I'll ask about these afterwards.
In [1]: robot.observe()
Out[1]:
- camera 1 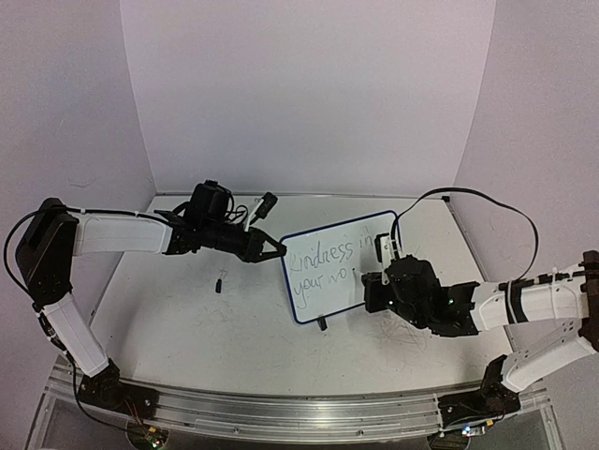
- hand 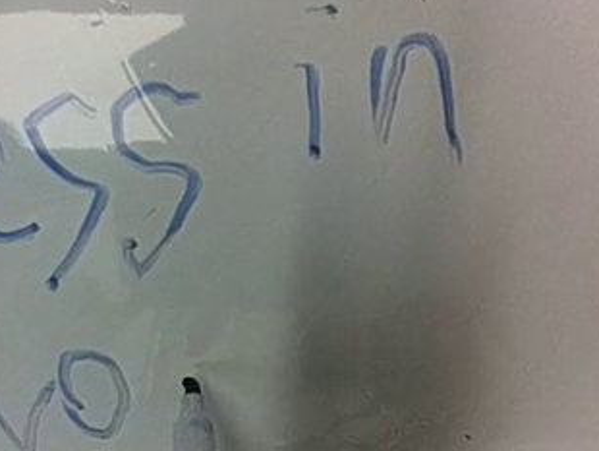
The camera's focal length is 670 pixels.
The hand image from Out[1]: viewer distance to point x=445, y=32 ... 128mm
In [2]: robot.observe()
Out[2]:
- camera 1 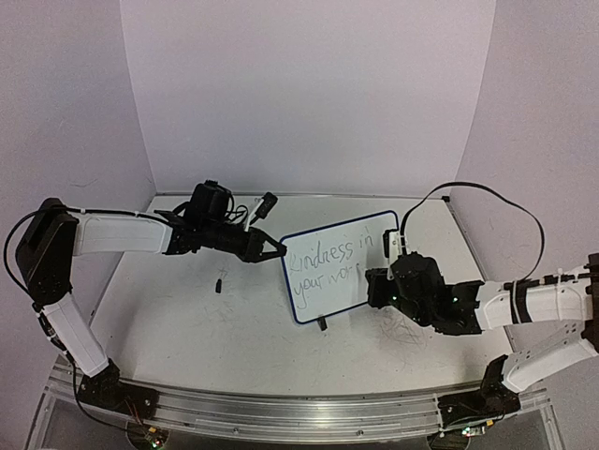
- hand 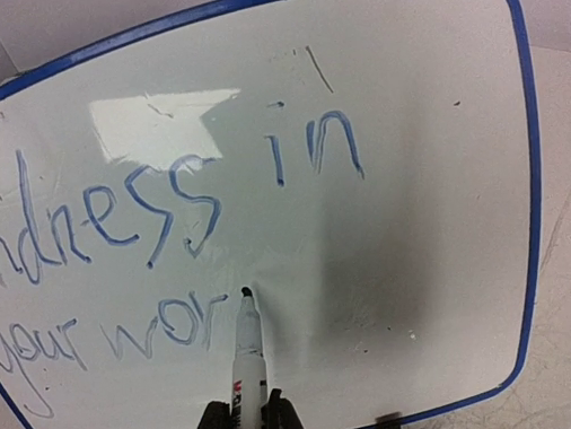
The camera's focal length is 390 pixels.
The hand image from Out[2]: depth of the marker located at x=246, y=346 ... 113mm
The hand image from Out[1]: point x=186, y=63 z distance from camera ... 125mm
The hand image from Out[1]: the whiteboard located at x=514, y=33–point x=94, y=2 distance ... 84mm
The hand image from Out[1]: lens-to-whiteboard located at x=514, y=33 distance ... 130mm
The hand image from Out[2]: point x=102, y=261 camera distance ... 148mm
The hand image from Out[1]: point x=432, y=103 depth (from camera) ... 133mm
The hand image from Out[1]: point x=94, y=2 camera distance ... 119mm
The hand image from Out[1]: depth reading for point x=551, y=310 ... 150mm
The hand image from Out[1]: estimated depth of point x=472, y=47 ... 130mm
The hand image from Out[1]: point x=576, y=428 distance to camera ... 162mm
